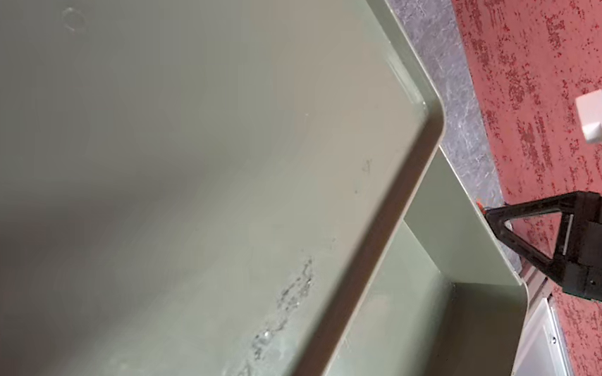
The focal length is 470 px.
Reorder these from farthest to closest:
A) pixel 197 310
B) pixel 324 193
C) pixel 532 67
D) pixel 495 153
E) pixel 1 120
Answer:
pixel 495 153 → pixel 532 67 → pixel 324 193 → pixel 197 310 → pixel 1 120

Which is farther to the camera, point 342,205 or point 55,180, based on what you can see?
point 342,205

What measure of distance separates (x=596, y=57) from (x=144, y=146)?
0.641m

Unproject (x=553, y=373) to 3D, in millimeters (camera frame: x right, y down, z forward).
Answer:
(422, 292, 720)

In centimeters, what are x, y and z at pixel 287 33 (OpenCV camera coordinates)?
(-0.3, -4.9, 16.7)

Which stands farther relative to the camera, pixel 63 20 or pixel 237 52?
pixel 237 52

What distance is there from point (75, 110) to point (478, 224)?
0.208m

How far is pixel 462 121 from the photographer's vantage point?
630 mm

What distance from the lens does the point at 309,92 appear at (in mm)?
171

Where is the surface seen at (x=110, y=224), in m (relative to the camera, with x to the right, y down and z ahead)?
(-0.044, 0.008, 0.129)

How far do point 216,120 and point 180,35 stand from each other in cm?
2.3

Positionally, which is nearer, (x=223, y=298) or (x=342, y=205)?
(x=223, y=298)

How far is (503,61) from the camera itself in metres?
0.671

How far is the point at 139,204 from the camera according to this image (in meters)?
0.133

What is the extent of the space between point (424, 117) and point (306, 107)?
0.226 ft

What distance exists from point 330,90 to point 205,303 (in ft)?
0.269

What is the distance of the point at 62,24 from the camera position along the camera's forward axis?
0.126 metres

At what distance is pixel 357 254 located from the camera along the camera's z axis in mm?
178

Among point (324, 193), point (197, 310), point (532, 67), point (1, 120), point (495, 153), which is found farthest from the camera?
point (495, 153)

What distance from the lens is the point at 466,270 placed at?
303 millimetres

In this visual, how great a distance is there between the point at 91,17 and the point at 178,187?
0.044 m

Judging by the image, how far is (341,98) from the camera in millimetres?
180

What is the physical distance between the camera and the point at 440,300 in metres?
0.319
